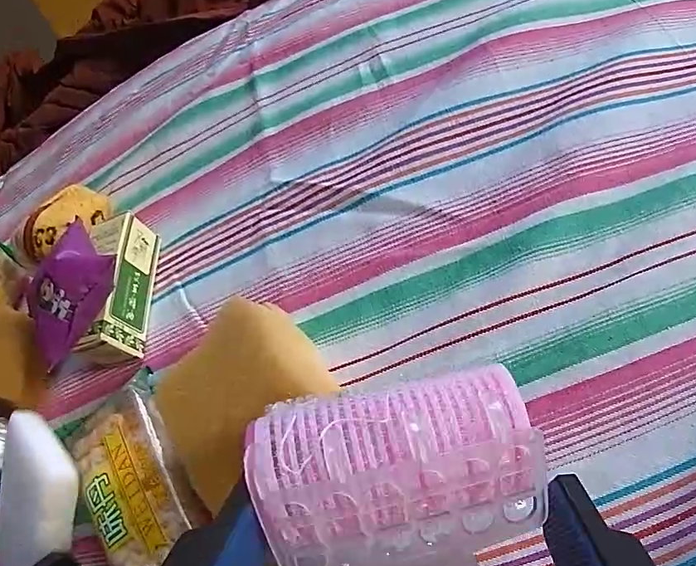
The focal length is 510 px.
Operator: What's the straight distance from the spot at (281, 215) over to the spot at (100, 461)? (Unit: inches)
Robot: roughly 5.7 in
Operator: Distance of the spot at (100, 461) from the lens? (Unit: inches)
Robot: roughly 7.7 in
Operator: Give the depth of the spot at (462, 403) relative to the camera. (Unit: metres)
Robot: roughly 0.103 m
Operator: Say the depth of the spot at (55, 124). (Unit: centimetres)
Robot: roughly 46.4 cm
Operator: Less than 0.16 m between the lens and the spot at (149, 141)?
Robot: no
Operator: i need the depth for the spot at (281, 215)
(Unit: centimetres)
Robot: roughly 25.5 cm
